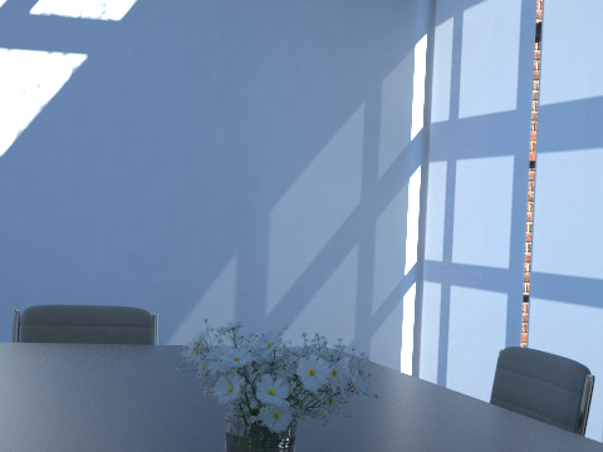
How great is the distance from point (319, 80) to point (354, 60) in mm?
270

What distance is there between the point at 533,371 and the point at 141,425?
4.59 ft

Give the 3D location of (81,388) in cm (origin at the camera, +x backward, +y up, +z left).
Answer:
(-293, -43, 59)

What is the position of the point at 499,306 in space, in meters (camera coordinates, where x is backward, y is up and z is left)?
(-6.32, -0.45, -1.08)

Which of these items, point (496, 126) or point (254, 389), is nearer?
point (254, 389)

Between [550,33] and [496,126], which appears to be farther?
[496,126]

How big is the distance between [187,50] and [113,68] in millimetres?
477

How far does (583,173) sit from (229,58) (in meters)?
2.35

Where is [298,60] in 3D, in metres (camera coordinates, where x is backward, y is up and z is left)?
(-7.04, 1.04, 0.02)

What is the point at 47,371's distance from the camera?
3205 mm

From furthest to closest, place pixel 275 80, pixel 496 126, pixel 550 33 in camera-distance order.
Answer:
pixel 275 80, pixel 496 126, pixel 550 33

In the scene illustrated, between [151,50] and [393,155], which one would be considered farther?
[393,155]

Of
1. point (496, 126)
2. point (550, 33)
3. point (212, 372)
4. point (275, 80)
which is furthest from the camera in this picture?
point (275, 80)

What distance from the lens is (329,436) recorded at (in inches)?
97.8

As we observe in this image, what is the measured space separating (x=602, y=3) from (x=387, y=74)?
1.93 m

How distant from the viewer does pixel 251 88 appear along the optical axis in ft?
22.8

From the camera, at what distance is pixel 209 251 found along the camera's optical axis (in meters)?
6.88

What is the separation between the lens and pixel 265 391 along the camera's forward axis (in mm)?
1751

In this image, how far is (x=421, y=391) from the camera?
325 cm

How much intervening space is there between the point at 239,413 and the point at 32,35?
16.8 feet

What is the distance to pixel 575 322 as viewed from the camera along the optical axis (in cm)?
562

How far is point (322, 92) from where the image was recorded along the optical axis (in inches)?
280

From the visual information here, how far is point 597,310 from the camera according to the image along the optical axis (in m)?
5.45
